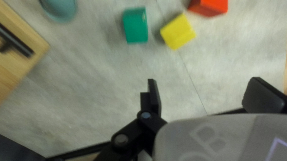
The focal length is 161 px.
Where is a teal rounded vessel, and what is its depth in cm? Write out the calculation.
Position in the image: (61, 10)
Edge pixels: (45, 11), (76, 11)
Size in the image = 76 − 45 = 31 px
True size ≈ 4.5 cm
Depth = focal length × true size ÷ size in the image = 161 × 4.5 ÷ 31 = 23.4 cm
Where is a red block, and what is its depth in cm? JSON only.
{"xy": [209, 7], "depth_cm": 20.1}
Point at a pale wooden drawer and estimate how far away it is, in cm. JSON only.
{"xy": [15, 64], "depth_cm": 21.9}
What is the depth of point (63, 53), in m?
0.30
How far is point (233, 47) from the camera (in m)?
0.27
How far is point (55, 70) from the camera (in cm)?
32.9
